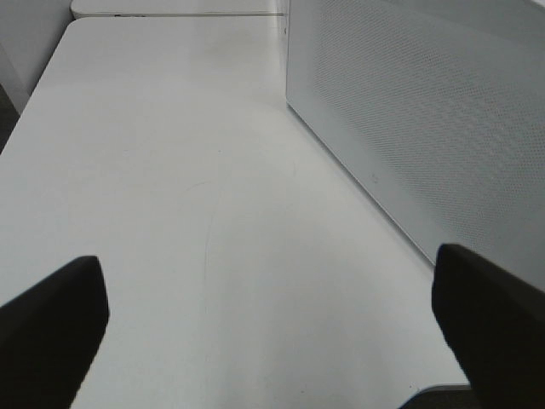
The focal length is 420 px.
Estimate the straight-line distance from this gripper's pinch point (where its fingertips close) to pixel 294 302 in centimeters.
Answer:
26.7

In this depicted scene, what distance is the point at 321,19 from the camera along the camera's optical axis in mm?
414

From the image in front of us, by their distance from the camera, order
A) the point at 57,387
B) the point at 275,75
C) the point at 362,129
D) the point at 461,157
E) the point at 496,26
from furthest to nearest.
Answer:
the point at 275,75 > the point at 362,129 > the point at 461,157 > the point at 496,26 > the point at 57,387

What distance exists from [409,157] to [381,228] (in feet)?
0.296

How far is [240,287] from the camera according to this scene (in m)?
0.386

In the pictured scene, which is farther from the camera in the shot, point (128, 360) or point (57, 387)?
point (128, 360)

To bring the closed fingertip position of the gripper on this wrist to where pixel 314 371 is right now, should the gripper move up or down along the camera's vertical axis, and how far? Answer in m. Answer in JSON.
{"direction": "down", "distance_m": 0.117}

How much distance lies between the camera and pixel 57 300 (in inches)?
3.78

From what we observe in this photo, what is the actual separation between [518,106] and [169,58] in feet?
1.635

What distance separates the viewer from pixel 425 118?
33.6cm

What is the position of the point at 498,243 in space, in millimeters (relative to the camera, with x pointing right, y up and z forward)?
(168, -42, 313)

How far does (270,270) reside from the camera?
398mm

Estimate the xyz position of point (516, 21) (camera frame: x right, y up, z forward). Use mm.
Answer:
(141, 94, 243)

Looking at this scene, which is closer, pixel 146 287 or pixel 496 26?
pixel 496 26

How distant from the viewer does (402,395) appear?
1.075 ft

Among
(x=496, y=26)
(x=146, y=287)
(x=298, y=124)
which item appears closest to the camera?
(x=496, y=26)

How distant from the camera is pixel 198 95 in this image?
571mm

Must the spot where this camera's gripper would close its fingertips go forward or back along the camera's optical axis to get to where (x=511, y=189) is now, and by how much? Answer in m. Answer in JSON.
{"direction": "forward", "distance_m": 0.166}

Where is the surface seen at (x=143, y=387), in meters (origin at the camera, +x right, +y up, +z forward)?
(-0.099, -0.157, 0.331)

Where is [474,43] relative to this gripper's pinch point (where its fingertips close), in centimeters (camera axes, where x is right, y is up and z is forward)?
(13.1, 12.3, 15.3)

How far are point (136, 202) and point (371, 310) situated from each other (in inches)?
10.33

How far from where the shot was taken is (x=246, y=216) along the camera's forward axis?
438 millimetres

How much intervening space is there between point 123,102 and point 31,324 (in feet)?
1.699

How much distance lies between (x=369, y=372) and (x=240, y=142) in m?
0.290

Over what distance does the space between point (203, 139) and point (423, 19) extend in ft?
0.962

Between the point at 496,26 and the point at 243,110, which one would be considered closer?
the point at 496,26

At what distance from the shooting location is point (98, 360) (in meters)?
0.344
